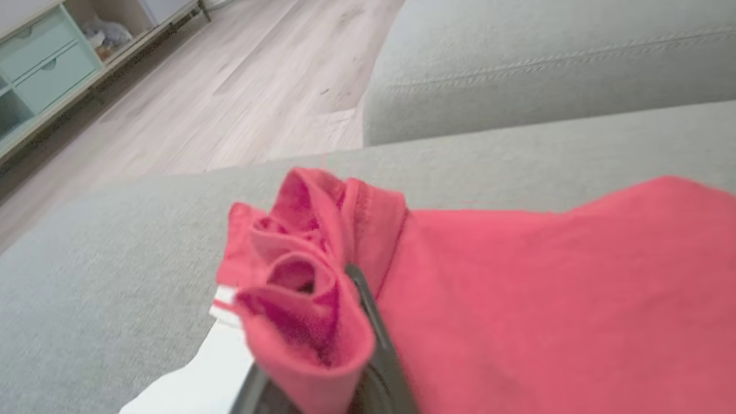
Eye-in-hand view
What's the depth to point (x=134, y=220)? Reply in plain English.
Somewhere near 0.355 m.
By how much does the camera's distance to point (x=270, y=92) exceed its distance to point (x=156, y=311)? Reply in plain English.
Estimated 1.264 m.
Seen from the camera, which is farther off, point (x=32, y=313) or point (x=551, y=94)? Reply in plain English.
Point (x=551, y=94), it's more distant.
How far does point (x=270, y=92) sit from point (x=32, y=313)? Reply in plain English.
My estimate is 1.310 m.
Is point (x=595, y=112) nearer than 0.22 m to the camera or not?
nope
What distance is point (x=93, y=283) from the camera at? Reply in plain English.
Close to 0.288 m.
